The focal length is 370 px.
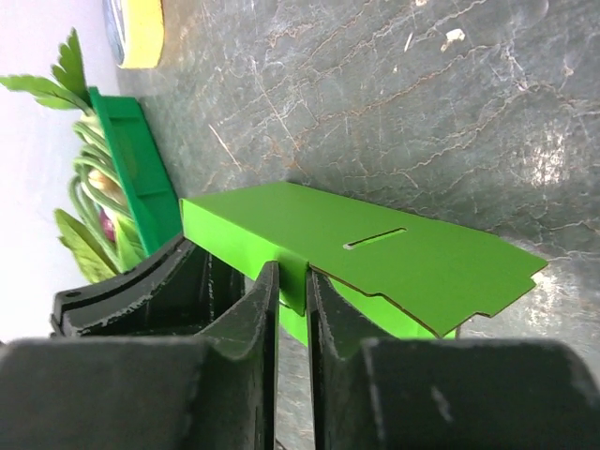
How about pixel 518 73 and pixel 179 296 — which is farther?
pixel 179 296

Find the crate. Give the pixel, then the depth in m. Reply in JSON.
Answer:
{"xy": [131, 159], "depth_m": 0.467}

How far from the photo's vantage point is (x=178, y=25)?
0.36 meters

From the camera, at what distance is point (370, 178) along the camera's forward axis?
20.4 centimetres

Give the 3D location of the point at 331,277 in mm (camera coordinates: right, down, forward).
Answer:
(11, 18, 127)

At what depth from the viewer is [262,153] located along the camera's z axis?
289 millimetres

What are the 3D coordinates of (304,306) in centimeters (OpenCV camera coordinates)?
(0.2, 3.0, 13.7)

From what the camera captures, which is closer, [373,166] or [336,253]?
[336,253]

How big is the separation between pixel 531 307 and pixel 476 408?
0.476 feet

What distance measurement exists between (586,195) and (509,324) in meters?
0.06

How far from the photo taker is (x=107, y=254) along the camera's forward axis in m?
0.53

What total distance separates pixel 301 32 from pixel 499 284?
0.18 m

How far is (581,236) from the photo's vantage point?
13.0 centimetres

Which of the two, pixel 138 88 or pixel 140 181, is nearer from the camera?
pixel 140 181

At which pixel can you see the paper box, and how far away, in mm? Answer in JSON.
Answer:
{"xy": [309, 225], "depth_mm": 170}

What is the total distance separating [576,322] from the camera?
0.14 m

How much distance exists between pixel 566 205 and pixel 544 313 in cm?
4.5

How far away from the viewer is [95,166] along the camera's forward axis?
1.551 ft

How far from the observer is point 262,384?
0.218ft
